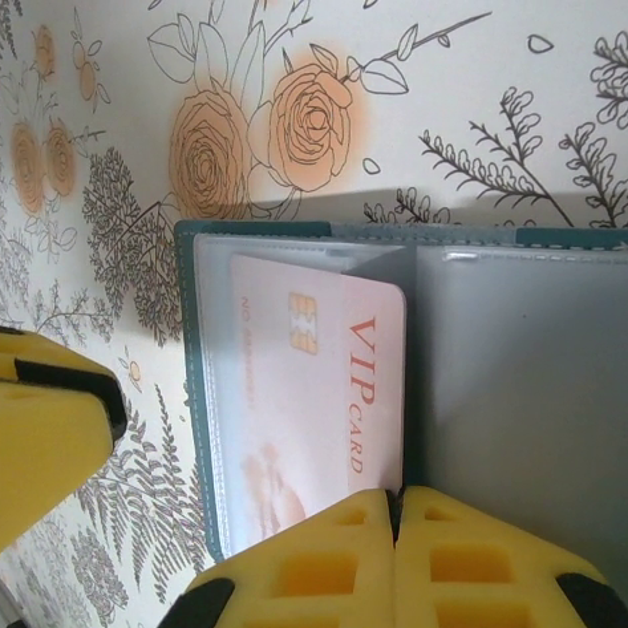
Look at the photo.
State the distance between the gripper fingertips and the card holder at pixel (596, 438). [centimetres] Round it. Number only.
4

